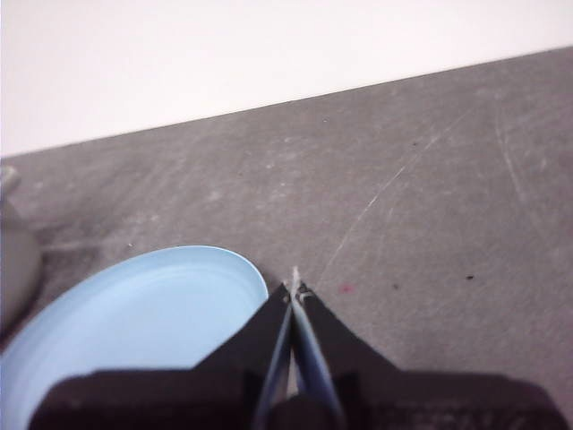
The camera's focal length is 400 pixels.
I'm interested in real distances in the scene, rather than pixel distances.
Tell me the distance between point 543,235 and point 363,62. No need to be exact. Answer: About 51 centimetres.
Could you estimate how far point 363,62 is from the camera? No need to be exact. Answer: About 73 centimetres.
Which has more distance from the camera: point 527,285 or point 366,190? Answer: Point 366,190.
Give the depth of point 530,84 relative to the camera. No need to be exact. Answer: About 58 centimetres.
